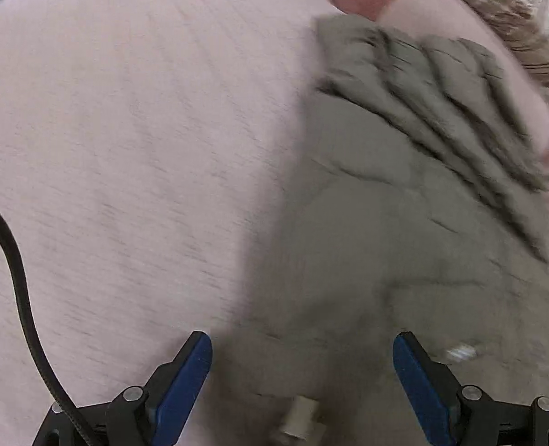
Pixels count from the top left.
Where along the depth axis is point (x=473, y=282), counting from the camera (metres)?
Estimated at 0.197 metres.
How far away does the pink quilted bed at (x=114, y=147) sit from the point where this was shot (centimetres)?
That's 14.7 centimetres.
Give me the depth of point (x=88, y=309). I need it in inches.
Estimated at 4.3 inches.
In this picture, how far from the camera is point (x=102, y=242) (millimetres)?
The depth is 125 millimetres.
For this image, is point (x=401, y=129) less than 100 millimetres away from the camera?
No
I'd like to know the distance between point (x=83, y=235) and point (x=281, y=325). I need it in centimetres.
Looks like 11.5 centimetres.
